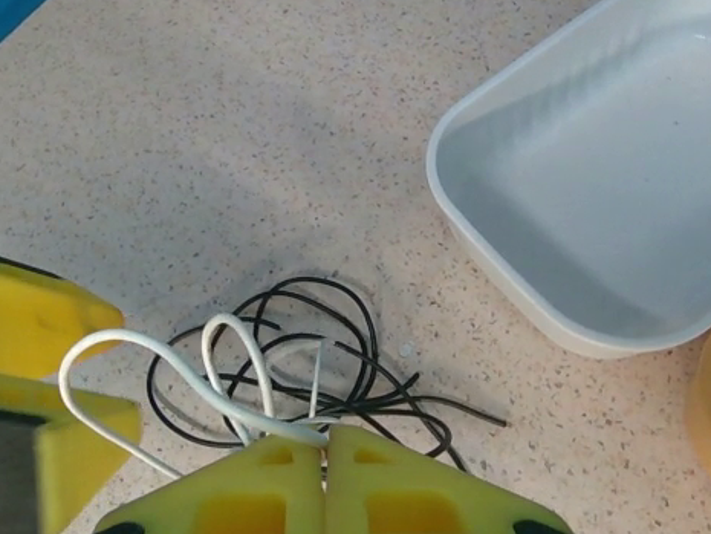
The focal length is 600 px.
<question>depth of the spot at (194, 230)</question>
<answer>About 0.397 meters.</answer>
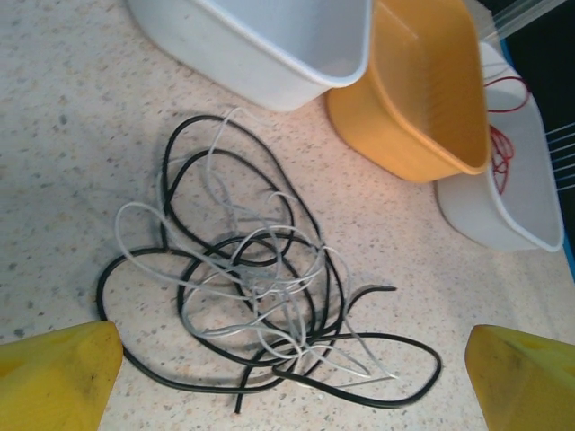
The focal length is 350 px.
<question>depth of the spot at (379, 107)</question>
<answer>About 0.254 meters.</answer>
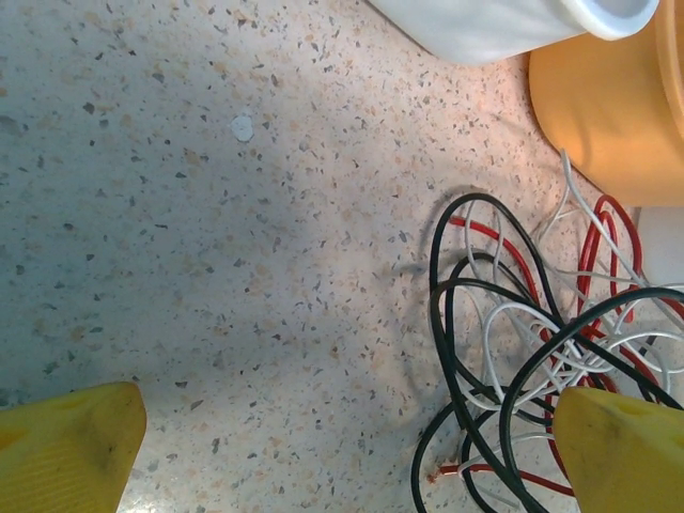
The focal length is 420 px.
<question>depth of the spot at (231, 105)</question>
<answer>About 0.123 meters.</answer>
